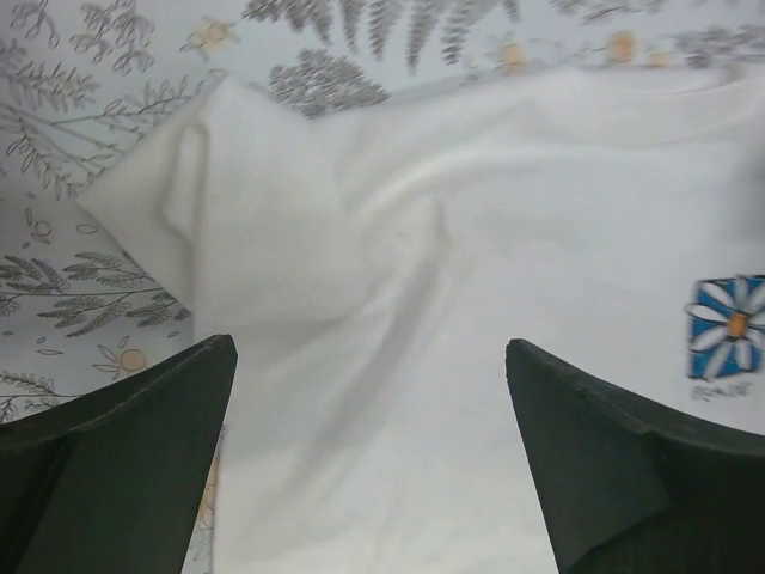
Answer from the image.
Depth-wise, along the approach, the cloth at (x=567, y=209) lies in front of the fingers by 12.7 cm.
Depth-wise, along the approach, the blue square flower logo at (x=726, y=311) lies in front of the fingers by 11.0 cm.
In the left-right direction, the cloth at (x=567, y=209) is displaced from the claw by 11.2 cm to the right.
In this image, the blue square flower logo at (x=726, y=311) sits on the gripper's right.
